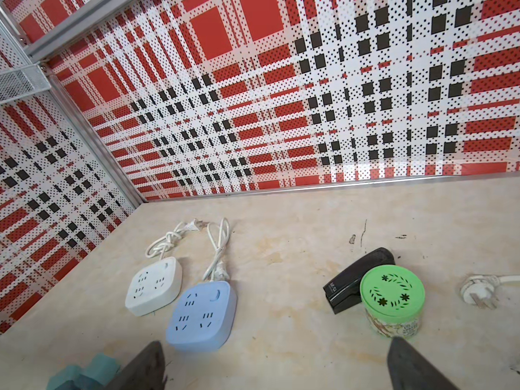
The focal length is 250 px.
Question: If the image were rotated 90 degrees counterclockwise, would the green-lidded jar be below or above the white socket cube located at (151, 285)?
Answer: Above.

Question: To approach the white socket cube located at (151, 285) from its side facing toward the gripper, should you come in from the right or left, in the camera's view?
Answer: Right.

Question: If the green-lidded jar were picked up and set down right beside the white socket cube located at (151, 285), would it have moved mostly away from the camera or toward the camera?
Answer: Away from the camera.

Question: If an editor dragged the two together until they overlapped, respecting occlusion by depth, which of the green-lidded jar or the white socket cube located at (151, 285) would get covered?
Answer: The white socket cube.

